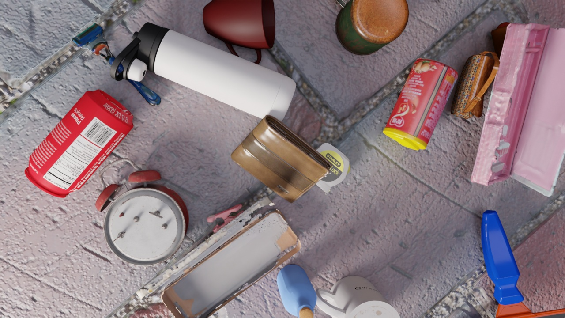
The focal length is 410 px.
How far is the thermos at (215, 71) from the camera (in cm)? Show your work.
Opposite edges: (123, 49), (293, 93)
Real span across the line of sight: about 24.1 cm
Apparent span = sqrt((293 - 123)^2 + (93 - 49)^2) = 176 px
Distance = focal length * real span / apparent span = 410 * 24.1 / 176 = 56.1 cm
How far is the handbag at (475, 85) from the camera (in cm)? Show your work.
Opposite edges: (487, 51), (462, 118)
Real span across the line of sight: about 9.6 cm
Apparent span = sqrt((487 - 462)^2 + (118 - 51)^2) = 72 px
Distance = focal length * real span / apparent span = 410 * 9.6 / 72 = 54.7 cm
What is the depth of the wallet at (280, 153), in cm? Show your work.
Opposite edges: (248, 134), (313, 185)
Real span across the line of sight: about 11.9 cm
Apparent span = sqrt((313 - 248)^2 + (185 - 134)^2) = 83 px
Distance = focal length * real span / apparent span = 410 * 11.9 / 83 = 58.8 cm
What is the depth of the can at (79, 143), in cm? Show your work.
Opposite edges: (117, 100), (41, 189)
Real span across the line of sight: about 15.8 cm
Apparent span = sqrt((117 - 41)^2 + (189 - 100)^2) = 117 px
Distance = focal length * real span / apparent span = 410 * 15.8 / 117 = 55.4 cm
